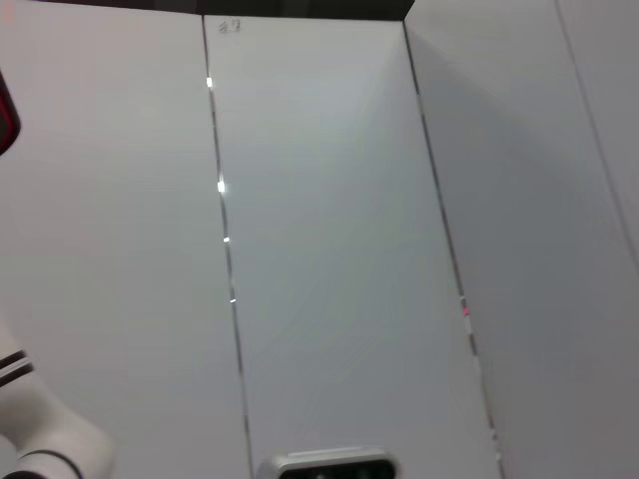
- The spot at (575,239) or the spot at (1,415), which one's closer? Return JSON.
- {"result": "spot at (1,415)"}
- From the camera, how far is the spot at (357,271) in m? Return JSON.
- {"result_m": 1.024}
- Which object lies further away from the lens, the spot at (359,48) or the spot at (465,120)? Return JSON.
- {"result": "spot at (359,48)"}
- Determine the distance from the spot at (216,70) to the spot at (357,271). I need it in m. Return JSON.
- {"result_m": 0.433}
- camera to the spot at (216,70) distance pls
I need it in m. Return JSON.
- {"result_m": 1.067}
